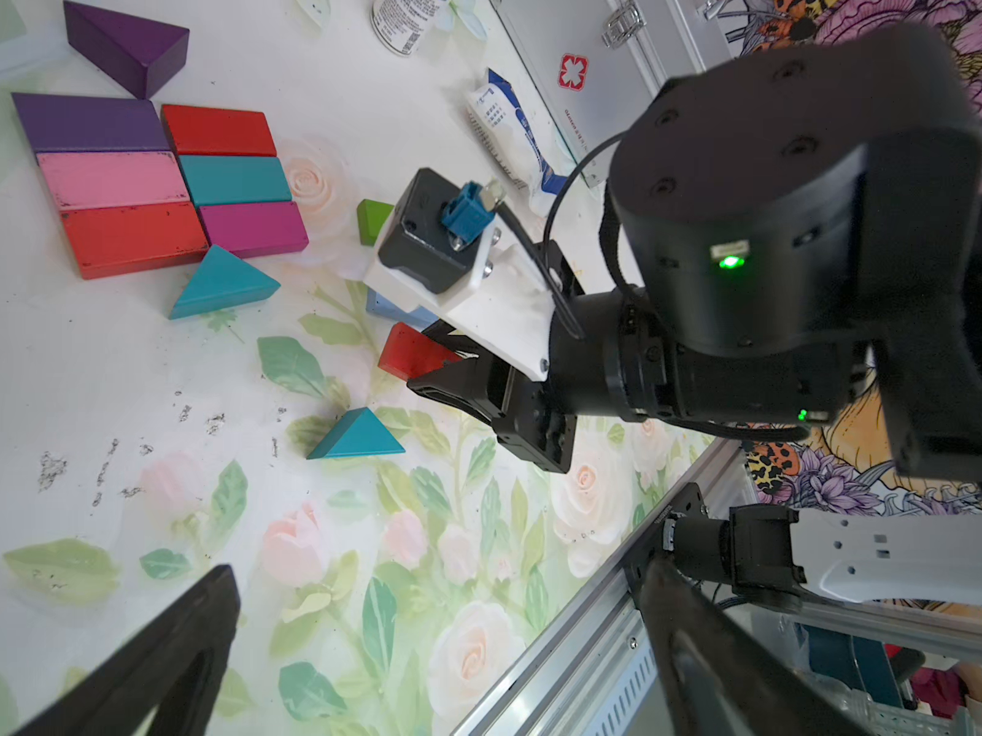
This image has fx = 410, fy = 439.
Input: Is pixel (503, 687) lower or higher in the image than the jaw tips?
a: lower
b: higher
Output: a
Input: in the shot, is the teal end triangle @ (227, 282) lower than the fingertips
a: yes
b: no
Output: b
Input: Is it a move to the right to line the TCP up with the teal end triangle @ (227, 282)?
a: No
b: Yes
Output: a
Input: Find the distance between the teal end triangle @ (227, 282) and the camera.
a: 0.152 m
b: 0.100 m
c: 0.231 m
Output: c
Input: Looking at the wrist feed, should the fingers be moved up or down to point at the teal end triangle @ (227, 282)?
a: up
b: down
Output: a
